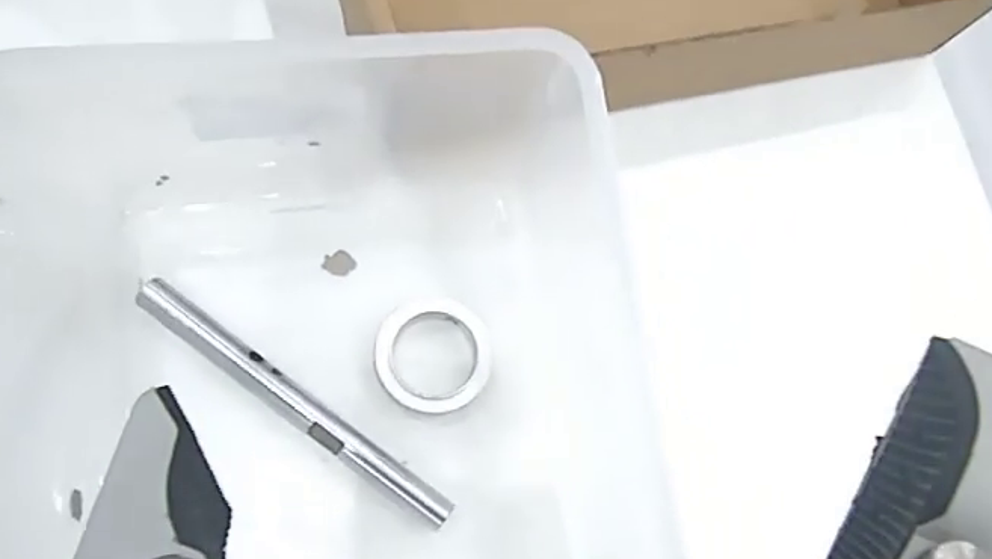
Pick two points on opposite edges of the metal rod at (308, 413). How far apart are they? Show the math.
Actual size ~ 15.4 cm
Opposite edges: (140, 285), (445, 517)
Size in the image = sqrt((445 - 140)**2 + (517 - 285)**2) = 383 px
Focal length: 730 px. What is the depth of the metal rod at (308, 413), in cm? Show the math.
Depth = focal length * actual size / size in the image = 730 * 15.4 / 383 = 29.4 cm
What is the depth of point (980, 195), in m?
0.416
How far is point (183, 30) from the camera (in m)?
0.323
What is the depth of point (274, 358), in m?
0.304
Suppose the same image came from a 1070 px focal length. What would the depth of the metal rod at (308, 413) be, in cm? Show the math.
Depth = focal length * actual size / size in the image = 1070 * 15.4 / 383 = 43.0 cm
